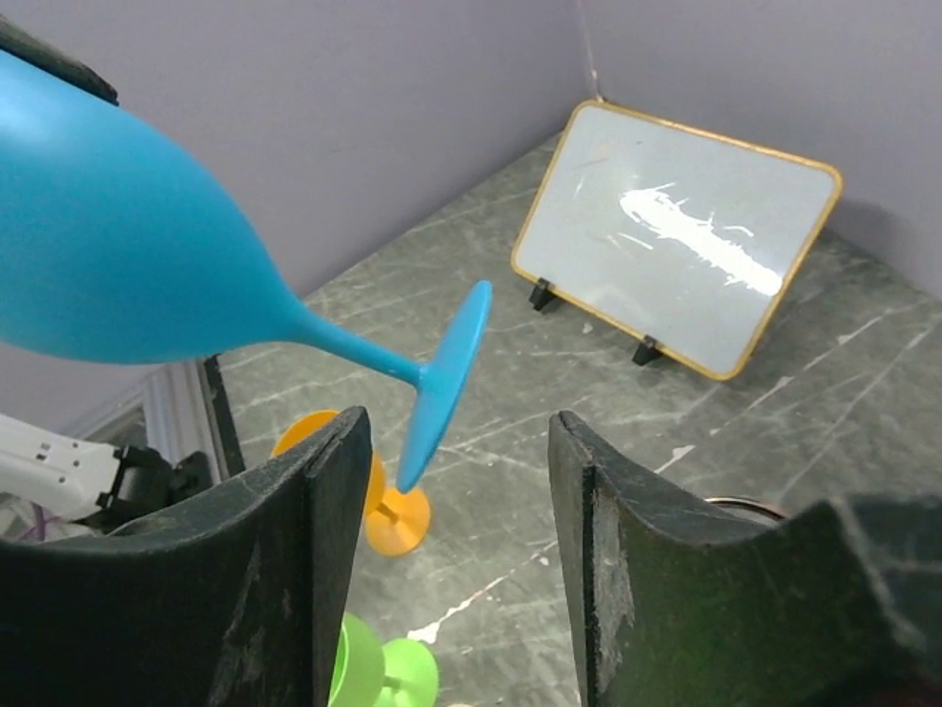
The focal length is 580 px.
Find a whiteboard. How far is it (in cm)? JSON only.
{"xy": [671, 229], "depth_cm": 58.3}
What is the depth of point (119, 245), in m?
0.150
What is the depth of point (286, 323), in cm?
18.9
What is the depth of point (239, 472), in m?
0.705
